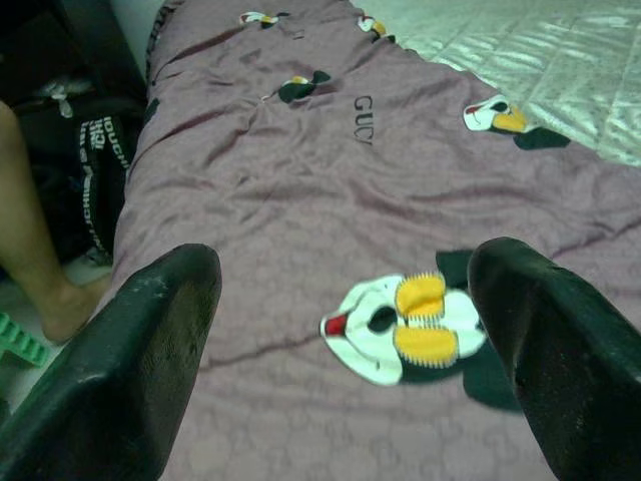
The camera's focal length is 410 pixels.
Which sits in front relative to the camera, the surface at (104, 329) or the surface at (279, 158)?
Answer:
Of the surface at (279, 158) and the surface at (104, 329), the one nearer the lens is the surface at (104, 329).
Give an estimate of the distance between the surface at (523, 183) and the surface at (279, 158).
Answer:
The distance of the surface at (523, 183) from the surface at (279, 158) is about 10.2 in.
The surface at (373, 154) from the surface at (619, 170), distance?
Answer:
Going straight from the surface at (373, 154) to the surface at (619, 170) covers 8.9 in.
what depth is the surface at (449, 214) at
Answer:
Seen from the camera, the surface at (449, 214) lies at a depth of 13.5 in.
